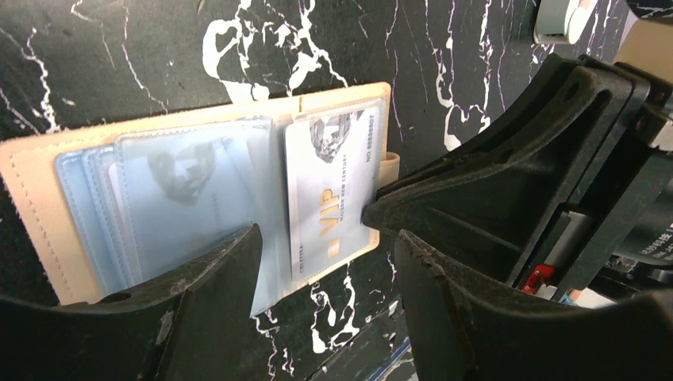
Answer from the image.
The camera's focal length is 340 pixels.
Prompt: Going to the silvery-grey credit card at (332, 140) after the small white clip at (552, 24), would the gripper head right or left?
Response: left

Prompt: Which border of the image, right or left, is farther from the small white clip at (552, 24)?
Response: left

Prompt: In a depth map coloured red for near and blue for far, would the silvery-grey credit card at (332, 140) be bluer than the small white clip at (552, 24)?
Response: no

